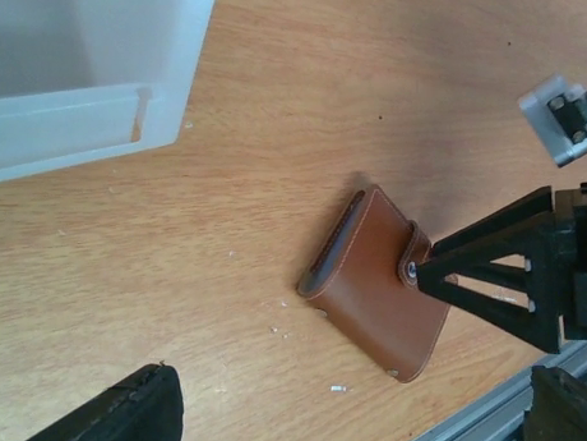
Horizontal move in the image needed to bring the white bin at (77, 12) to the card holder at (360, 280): right.
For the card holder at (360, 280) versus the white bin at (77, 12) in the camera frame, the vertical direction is down.
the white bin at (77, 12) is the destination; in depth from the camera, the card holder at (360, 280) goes closer
